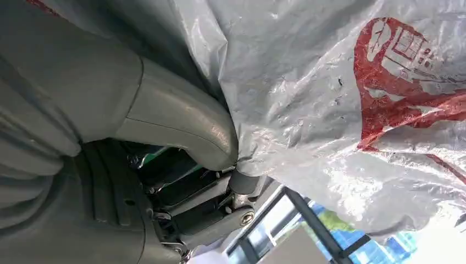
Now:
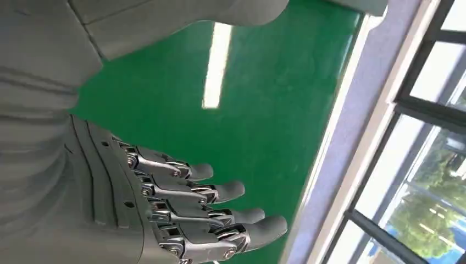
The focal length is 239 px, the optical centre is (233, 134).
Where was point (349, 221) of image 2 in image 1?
[284, 194]
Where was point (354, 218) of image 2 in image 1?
[289, 193]
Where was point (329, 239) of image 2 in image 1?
[263, 206]
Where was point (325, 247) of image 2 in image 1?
[257, 212]
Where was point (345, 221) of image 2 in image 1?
[280, 194]
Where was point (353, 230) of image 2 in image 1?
[285, 202]
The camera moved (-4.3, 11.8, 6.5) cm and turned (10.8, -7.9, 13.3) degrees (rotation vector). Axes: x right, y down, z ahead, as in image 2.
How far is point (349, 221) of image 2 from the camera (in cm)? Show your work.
Match in image 1: (284, 194)
Lens distortion: small
Without the rotation = (284, 194) rotated by (-10.8, 7.9, -13.3) degrees = (344, 229)
Parallax in y = 229 - 221 = 8 px, too small to triangulate
Depth ≈ 276.3 cm
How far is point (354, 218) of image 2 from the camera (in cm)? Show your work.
Match in image 1: (289, 193)
Lens distortion: small
Without the rotation = (289, 193) rotated by (-10.8, 7.9, -13.3) degrees = (349, 227)
Parallax in y = 227 - 218 = 9 px, too small to triangulate
Depth ≈ 269.6 cm
